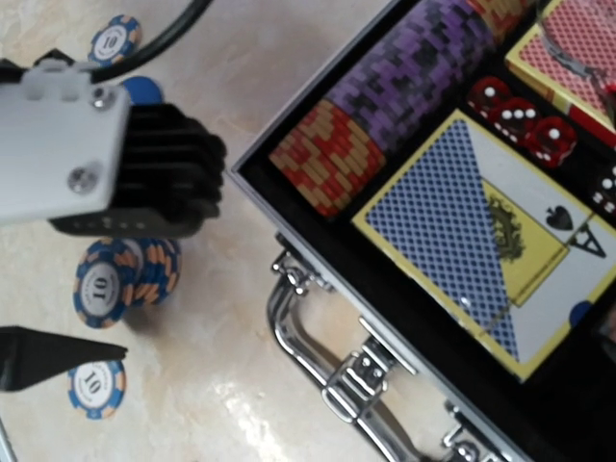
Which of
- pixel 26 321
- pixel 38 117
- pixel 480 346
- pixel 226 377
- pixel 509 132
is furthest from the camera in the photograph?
pixel 26 321

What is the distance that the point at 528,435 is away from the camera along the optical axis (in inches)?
5.86

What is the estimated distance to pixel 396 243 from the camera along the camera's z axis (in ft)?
0.619

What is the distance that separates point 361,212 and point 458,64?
73 mm

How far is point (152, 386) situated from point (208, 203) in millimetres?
144

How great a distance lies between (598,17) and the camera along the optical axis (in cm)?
17.8

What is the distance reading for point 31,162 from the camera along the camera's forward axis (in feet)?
0.396

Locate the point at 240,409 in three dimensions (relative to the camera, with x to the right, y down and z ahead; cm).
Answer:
(-2.9, 8.2, 21.9)

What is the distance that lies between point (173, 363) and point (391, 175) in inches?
5.47

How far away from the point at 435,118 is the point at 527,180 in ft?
0.151

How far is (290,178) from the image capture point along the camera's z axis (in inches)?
7.46

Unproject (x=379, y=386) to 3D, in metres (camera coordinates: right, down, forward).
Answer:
(0.029, 0.059, 0.182)

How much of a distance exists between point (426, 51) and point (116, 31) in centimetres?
22.3

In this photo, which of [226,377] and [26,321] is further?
[26,321]

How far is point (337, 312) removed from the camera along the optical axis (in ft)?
0.705

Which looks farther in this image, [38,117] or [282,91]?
[282,91]

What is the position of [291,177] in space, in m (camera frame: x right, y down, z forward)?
(-0.005, -0.021, 0.189)

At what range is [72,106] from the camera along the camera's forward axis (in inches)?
4.98

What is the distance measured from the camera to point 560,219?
0.556ft

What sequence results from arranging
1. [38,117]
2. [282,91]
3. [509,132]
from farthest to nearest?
[282,91] → [509,132] → [38,117]

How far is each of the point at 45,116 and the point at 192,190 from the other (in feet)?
0.162

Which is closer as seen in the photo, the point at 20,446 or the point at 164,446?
the point at 164,446

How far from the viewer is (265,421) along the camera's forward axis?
0.700ft
